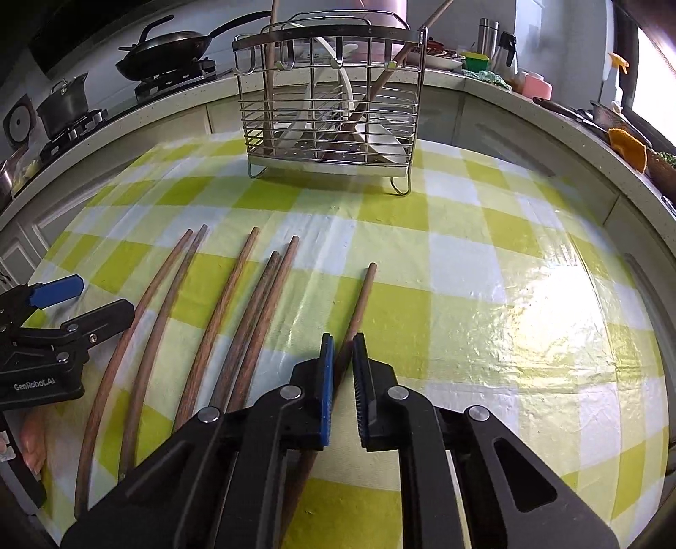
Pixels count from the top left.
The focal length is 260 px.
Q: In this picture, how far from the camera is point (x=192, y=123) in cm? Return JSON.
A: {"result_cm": 39.3}
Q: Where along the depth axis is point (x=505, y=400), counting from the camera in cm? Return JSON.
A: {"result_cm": 10.9}
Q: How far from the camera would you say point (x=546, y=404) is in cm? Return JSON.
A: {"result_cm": 10.3}
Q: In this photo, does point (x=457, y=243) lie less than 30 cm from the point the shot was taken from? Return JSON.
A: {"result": true}
